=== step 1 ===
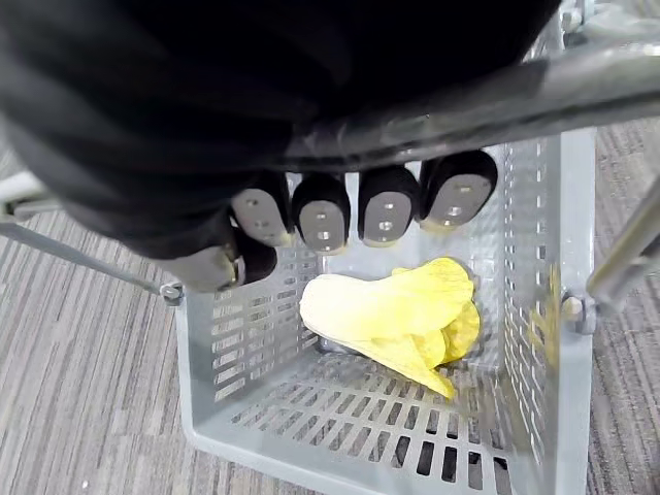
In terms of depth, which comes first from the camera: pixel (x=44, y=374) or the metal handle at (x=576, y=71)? The metal handle at (x=576, y=71).
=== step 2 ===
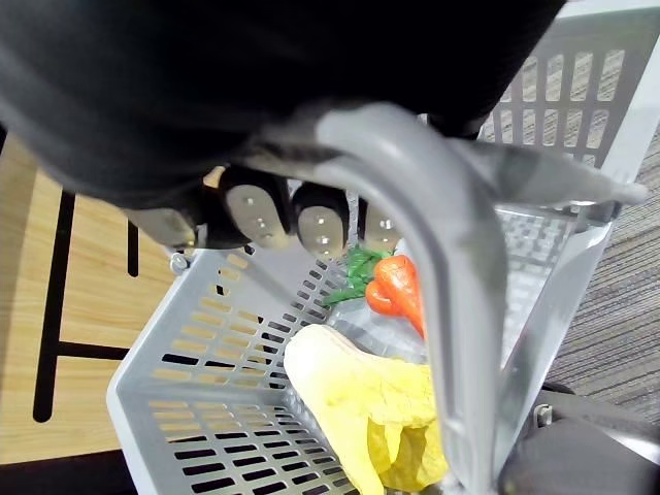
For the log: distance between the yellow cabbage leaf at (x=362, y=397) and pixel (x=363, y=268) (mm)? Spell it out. One hundred thirty-nine millimetres.
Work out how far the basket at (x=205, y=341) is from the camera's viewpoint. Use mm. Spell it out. Two hundred seventy-two millimetres.
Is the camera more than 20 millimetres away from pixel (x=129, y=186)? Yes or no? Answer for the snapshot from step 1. Yes.
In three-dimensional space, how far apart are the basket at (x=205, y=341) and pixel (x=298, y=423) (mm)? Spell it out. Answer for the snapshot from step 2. One hundred twenty-four millimetres.
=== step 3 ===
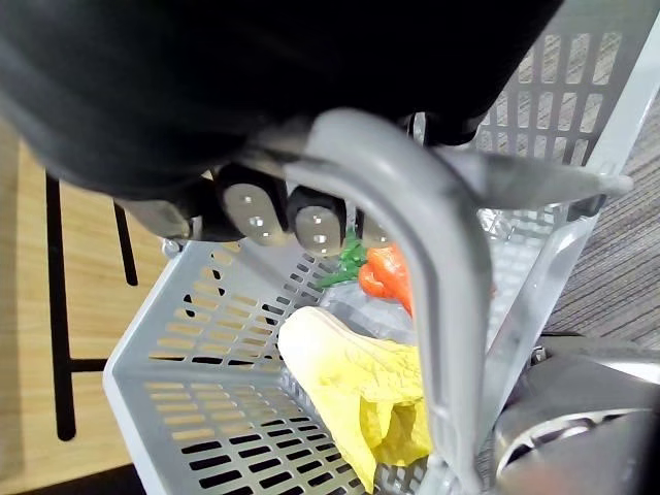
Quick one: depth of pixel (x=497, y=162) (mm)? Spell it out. Sixty-two millimetres.
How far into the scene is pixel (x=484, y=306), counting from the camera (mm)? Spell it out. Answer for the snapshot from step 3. Sixty-three millimetres.
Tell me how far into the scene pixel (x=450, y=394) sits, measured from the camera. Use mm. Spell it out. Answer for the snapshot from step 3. Seventy-eight millimetres.
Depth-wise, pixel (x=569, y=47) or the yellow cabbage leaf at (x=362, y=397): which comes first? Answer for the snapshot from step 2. Pixel (x=569, y=47).
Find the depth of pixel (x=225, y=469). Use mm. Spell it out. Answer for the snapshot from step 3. Two hundred thirty-three millimetres.
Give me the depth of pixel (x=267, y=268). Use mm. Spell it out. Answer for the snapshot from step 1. One hundred eleven millimetres.
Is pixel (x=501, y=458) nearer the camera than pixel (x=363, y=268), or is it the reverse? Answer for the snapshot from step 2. Pixel (x=501, y=458).
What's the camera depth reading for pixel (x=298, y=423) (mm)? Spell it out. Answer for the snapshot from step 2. Three hundred seven millimetres.
